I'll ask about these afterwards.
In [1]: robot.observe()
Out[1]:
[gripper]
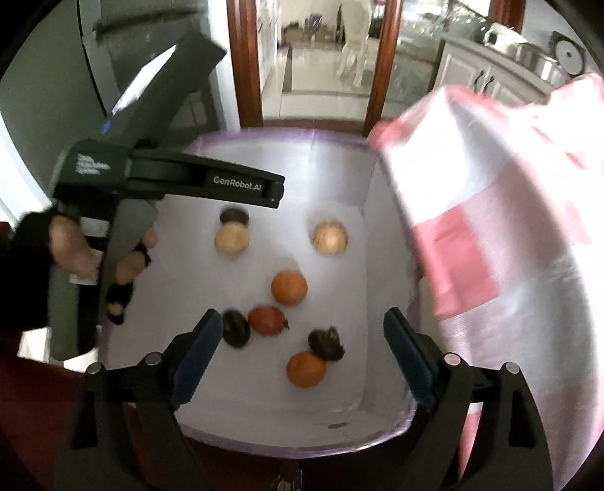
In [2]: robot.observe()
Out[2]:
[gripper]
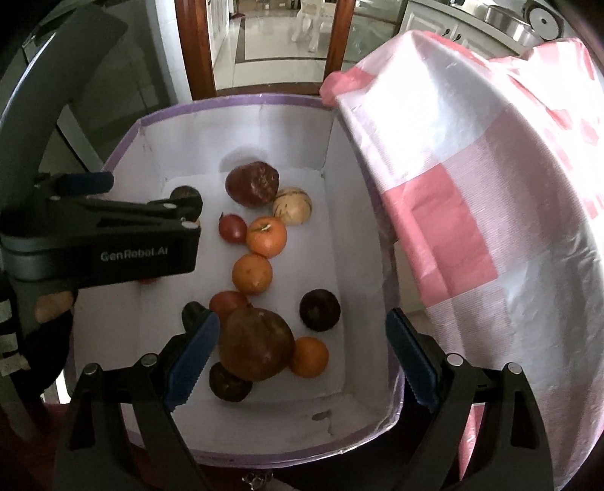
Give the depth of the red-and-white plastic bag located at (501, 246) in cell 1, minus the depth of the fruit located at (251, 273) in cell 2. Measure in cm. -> -13.9
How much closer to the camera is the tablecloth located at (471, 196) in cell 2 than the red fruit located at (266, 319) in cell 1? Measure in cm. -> 15.9
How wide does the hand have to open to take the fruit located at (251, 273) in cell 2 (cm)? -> 4.1
